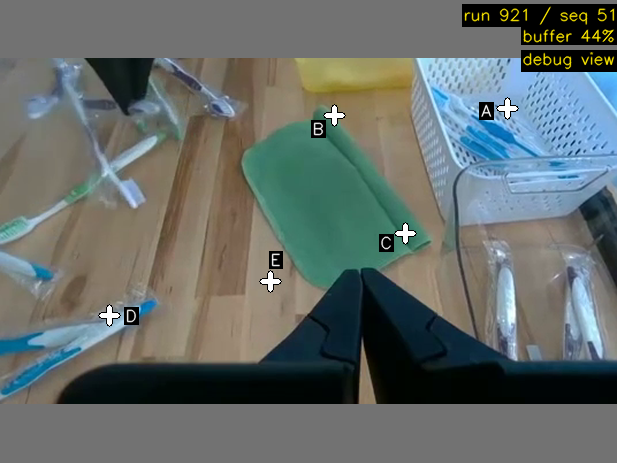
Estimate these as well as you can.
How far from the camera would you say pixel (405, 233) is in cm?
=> Approximately 33.4 cm.
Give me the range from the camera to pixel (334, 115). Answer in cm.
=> Approximately 43.0 cm.
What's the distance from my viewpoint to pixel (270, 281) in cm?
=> Approximately 32.9 cm.
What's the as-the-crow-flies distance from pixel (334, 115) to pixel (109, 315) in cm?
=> Approximately 30.4 cm.
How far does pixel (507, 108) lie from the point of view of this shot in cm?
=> Approximately 40.8 cm.
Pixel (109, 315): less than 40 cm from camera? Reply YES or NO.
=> YES.
